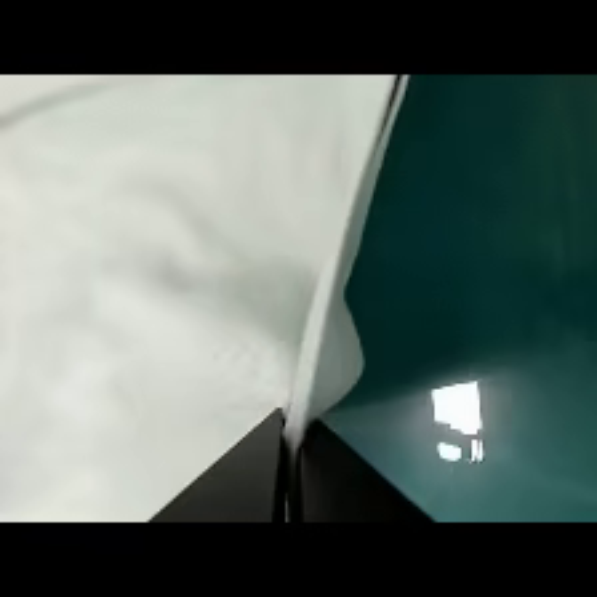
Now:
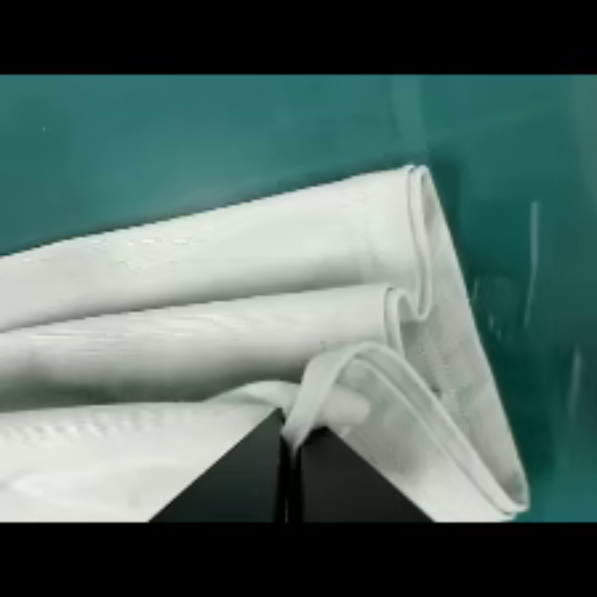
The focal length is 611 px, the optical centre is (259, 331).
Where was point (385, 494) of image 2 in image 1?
on the gripper
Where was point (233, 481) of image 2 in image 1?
on the gripper
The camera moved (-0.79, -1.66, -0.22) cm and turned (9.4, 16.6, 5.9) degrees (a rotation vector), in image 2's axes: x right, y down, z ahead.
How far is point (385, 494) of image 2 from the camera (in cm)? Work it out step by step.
Same point in image 1: it moves with the camera, so can't triangulate
Estimated depth ≈ 11.7 cm
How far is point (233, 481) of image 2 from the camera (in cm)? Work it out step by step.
Same point in image 1: it moves with the camera, so can't triangulate
Estimated depth ≈ 12.1 cm
